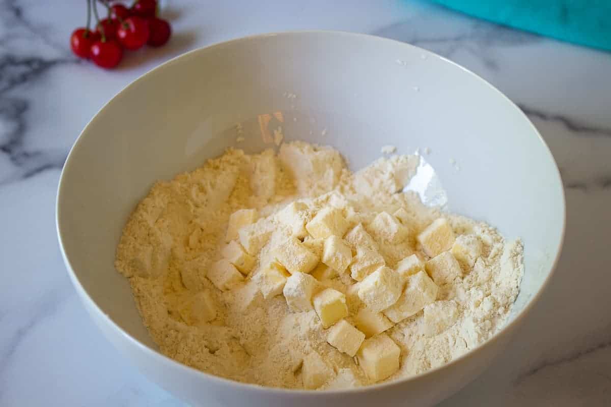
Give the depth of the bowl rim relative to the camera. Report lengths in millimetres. 401 mm
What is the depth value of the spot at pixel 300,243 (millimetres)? 522 mm
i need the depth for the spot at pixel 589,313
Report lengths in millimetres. 535 mm
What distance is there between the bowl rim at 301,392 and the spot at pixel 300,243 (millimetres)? 135 mm
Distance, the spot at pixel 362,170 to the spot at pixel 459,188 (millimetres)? 68 mm
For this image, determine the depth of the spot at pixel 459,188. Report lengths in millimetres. 570 mm
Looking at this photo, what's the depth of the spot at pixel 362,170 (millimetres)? 600 mm
